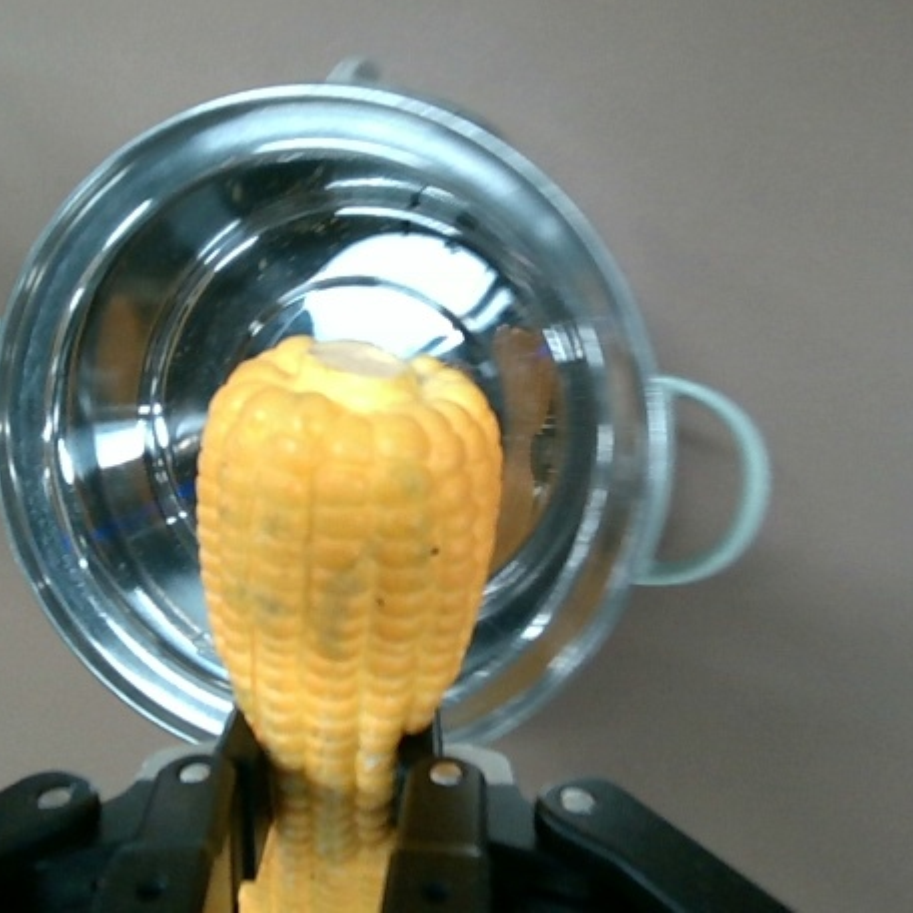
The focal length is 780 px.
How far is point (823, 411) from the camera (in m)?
0.36
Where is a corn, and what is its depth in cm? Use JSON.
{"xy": [347, 457], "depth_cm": 10.3}
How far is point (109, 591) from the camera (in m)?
0.29
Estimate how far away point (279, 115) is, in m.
0.25
